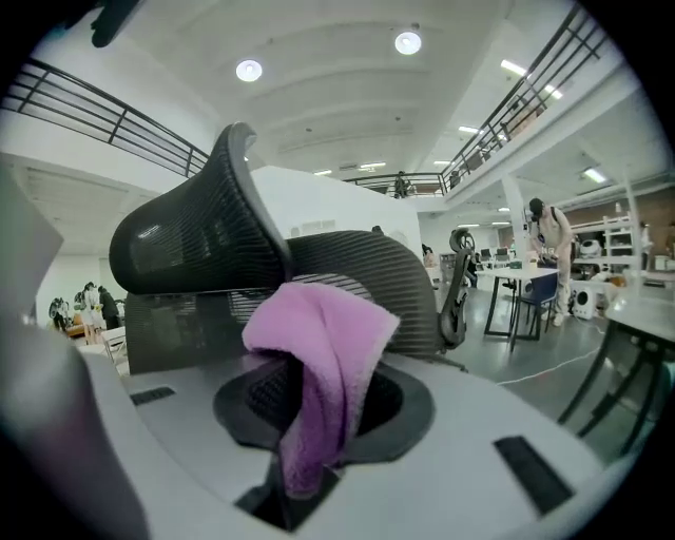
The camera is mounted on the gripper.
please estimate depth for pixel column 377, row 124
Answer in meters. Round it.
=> Around 4.27 meters
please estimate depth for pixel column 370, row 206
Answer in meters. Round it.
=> Around 2.94 meters
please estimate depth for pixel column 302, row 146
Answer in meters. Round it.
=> Around 5.25 meters
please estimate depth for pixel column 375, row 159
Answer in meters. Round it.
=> Around 6.06 meters
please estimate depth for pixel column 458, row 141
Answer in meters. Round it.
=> Around 4.01 meters
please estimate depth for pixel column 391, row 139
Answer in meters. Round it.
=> Around 4.85 meters
